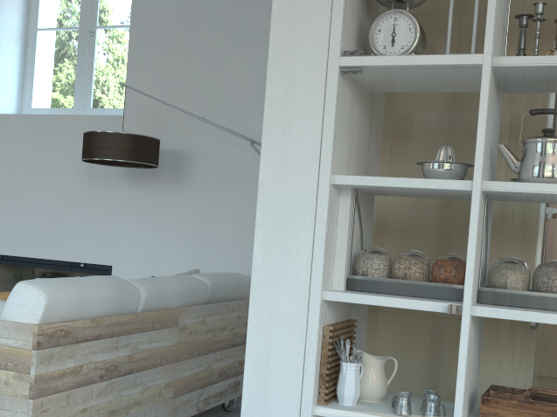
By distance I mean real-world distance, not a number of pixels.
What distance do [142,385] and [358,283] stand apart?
5.12ft

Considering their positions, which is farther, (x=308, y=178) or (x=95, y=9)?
(x=95, y=9)

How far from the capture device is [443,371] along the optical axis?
215 centimetres

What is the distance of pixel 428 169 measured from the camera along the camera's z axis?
2.21m

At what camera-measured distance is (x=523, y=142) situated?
2.12m

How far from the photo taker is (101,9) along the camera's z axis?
18.8ft

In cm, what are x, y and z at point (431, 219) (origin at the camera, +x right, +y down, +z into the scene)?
(43, 3, 219)

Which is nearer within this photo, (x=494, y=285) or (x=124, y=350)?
(x=494, y=285)

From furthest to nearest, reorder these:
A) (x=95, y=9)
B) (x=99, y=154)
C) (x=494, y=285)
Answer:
(x=95, y=9)
(x=99, y=154)
(x=494, y=285)

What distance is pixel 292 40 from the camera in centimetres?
235

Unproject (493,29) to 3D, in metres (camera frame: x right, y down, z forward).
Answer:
(0.58, -0.48, 2.16)

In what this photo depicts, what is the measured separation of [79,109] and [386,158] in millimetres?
3965

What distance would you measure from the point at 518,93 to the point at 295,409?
3.58 ft

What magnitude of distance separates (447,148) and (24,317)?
160 centimetres

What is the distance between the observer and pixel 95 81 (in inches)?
225

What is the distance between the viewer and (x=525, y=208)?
211 cm

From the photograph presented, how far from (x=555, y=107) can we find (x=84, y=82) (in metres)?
4.28

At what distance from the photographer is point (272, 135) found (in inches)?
92.8

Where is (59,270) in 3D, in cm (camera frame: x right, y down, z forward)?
(-154, 44, 538)

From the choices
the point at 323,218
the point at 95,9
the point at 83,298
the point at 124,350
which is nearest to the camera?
the point at 323,218

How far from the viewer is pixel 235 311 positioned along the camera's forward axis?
4388mm

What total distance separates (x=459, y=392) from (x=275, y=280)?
0.62m

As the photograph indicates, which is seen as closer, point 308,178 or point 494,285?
point 494,285
